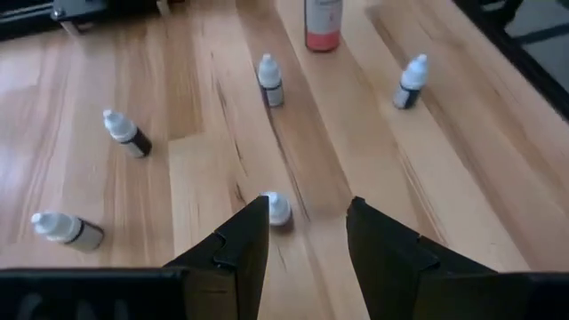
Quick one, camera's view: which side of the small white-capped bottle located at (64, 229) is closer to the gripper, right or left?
right
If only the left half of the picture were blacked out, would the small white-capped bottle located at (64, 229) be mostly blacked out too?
yes
